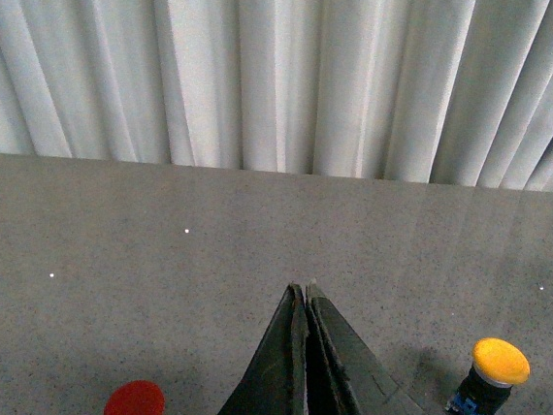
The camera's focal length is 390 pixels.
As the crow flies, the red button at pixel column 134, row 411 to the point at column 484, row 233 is 520 mm.
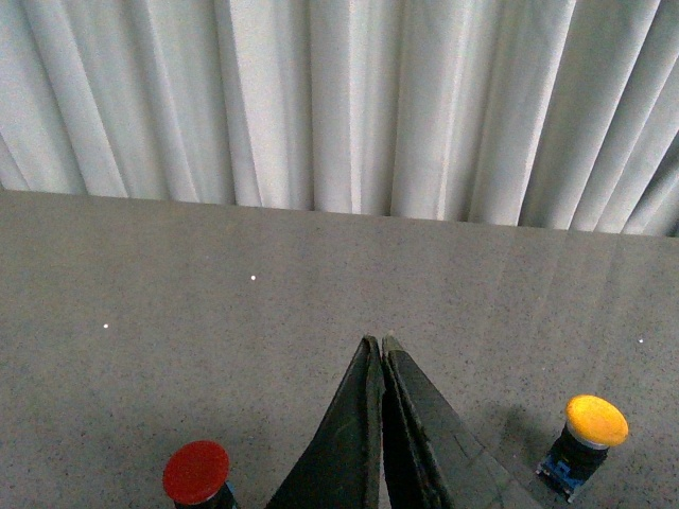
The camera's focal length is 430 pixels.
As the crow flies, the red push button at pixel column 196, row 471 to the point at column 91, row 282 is 400 mm.
